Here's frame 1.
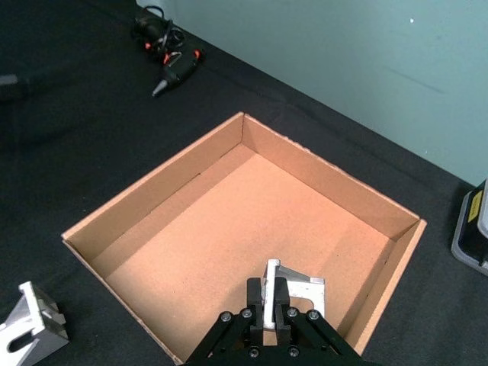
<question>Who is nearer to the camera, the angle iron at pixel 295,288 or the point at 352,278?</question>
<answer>The angle iron at pixel 295,288, I think.</answer>
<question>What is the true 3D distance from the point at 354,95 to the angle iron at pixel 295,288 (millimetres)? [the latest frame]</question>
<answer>About 613 mm, straight-line.</answer>
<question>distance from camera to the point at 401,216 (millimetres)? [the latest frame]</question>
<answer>Estimated at 260 mm.</answer>
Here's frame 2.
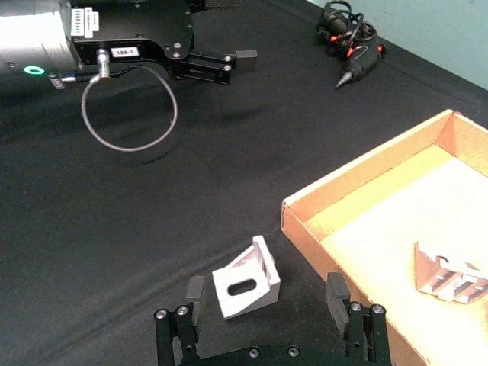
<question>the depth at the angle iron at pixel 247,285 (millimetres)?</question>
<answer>It's about 223 mm away.</answer>
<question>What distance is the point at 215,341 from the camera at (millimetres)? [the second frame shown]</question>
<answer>The depth is 201 mm.</answer>
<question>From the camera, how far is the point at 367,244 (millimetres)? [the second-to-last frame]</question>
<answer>Estimated at 272 mm.</answer>
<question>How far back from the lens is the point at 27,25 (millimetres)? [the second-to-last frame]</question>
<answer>Around 471 mm.</answer>
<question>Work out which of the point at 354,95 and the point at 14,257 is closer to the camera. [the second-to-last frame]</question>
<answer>The point at 14,257 is closer.</answer>
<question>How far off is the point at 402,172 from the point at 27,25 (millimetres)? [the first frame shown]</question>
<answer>About 588 mm apart.</answer>
